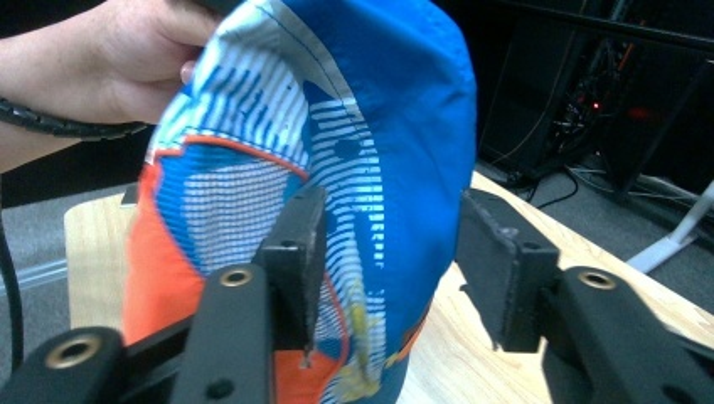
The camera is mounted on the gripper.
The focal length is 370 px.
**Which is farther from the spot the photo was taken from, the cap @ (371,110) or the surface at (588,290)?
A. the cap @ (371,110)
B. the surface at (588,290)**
A

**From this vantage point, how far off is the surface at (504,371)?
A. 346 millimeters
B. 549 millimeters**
A

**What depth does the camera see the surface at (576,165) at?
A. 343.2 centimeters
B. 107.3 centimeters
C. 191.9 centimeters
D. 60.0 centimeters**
C

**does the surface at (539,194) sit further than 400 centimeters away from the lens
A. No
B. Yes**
A

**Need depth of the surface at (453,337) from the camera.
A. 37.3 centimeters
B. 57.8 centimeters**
A

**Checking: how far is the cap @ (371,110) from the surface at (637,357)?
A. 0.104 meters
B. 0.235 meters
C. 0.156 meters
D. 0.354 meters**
A

